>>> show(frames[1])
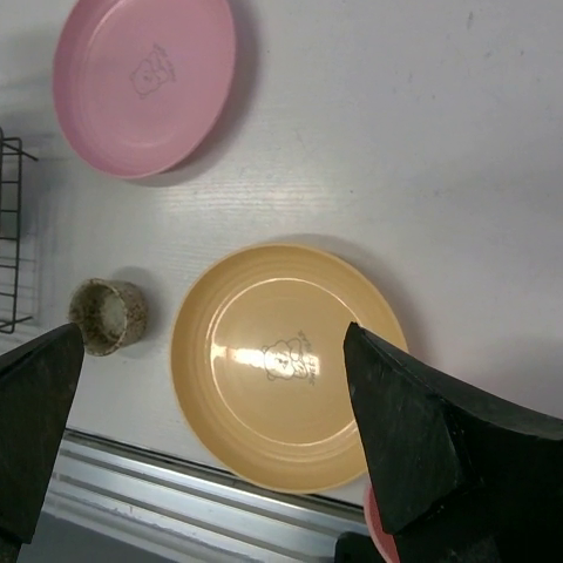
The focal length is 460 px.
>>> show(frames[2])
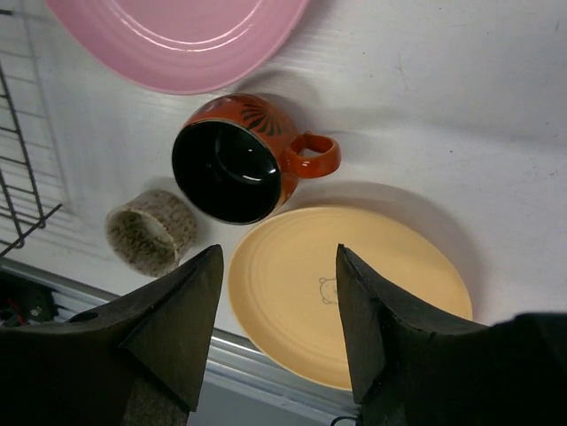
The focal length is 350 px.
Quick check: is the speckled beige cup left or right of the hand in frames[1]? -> left
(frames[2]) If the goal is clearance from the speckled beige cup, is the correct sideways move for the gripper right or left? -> right
